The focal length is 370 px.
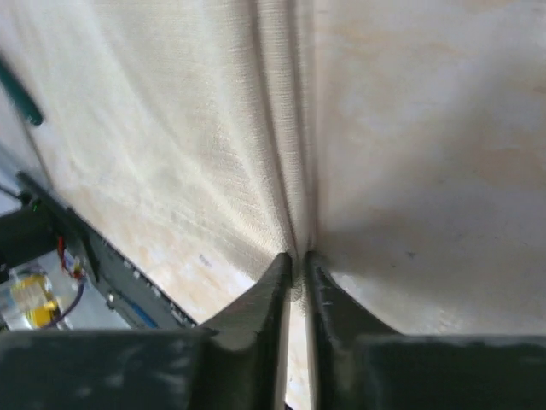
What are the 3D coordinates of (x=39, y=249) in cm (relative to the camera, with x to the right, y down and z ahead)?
(-27.1, 5.3, 45.5)

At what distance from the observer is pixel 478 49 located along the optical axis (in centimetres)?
7.7

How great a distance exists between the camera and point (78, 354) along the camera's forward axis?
3.4cm

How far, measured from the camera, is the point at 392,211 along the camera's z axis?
11.2cm

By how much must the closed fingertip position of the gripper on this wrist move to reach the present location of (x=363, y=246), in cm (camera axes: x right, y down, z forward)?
(2.1, -0.7, -2.1)

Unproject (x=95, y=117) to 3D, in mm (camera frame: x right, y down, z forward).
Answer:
(-118, -58, 258)

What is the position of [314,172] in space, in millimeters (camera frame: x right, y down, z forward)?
(15, -12, 130)

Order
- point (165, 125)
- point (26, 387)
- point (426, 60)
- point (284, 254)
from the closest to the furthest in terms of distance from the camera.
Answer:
point (26, 387) → point (426, 60) → point (284, 254) → point (165, 125)

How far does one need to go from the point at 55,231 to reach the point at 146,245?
0.227 m

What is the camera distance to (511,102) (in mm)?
77

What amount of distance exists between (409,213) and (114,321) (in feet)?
1.557

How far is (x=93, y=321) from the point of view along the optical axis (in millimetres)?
608

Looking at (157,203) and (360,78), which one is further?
(157,203)

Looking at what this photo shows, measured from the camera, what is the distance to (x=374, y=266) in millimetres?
127

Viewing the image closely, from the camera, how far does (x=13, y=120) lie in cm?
43.3

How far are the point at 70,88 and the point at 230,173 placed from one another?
0.563 ft

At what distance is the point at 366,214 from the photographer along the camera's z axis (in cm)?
12.0

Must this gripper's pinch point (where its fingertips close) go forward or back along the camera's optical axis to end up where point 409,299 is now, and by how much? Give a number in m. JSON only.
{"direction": "back", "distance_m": 0.027}

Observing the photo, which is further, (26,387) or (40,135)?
(40,135)

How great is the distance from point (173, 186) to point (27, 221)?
319mm

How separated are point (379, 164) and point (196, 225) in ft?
0.435

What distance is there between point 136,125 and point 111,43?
0.142ft

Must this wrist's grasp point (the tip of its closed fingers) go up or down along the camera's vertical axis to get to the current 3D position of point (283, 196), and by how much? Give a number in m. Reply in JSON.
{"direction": "up", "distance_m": 0.025}

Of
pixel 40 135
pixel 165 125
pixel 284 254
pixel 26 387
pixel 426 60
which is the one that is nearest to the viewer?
pixel 26 387

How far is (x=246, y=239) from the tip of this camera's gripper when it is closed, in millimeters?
41

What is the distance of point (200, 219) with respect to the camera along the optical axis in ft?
0.686
